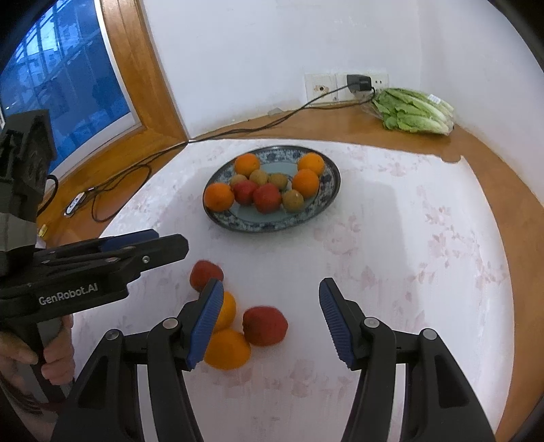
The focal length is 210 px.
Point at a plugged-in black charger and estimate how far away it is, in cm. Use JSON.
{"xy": [357, 83], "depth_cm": 38.7}
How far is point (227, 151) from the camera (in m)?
0.39
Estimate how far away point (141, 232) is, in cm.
16.3
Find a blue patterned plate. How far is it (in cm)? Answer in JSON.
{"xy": [276, 158], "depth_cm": 31.1}
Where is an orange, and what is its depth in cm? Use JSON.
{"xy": [218, 194], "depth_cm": 22.9}
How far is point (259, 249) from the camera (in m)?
0.22
